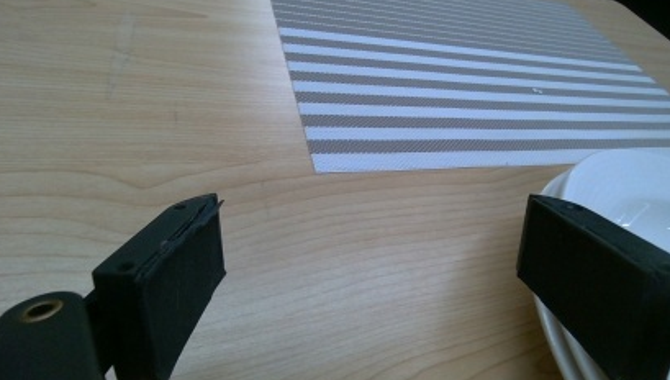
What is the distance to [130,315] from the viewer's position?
62 mm

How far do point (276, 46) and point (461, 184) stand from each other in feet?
0.548

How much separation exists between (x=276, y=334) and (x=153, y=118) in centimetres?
13.5

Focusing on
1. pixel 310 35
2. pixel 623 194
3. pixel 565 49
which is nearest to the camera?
pixel 623 194

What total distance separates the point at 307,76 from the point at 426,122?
92 millimetres

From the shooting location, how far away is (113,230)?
15.6 cm

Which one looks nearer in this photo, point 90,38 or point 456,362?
point 456,362

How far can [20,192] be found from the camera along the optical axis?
0.155 m

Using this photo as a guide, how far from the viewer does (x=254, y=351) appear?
141mm

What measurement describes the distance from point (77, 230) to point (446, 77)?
0.278 meters

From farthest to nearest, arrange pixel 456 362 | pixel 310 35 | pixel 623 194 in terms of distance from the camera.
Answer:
pixel 310 35
pixel 623 194
pixel 456 362

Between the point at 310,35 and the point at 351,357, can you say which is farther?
the point at 310,35

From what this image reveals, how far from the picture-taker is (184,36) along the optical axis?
24.7 cm

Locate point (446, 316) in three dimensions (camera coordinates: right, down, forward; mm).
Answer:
(54, 62, 171)

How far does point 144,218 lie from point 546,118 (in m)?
0.316

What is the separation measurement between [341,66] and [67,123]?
17.8cm

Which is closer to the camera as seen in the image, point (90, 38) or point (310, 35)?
point (90, 38)

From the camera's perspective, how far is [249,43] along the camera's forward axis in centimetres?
26.1

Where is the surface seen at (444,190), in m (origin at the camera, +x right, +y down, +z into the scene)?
(0.068, 0.001, 0.221)

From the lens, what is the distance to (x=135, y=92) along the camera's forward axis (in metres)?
0.206

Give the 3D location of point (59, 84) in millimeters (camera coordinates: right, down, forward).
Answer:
(-151, -58, 195)

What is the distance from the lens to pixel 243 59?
0.813 ft

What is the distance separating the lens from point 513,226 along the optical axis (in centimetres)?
21.8
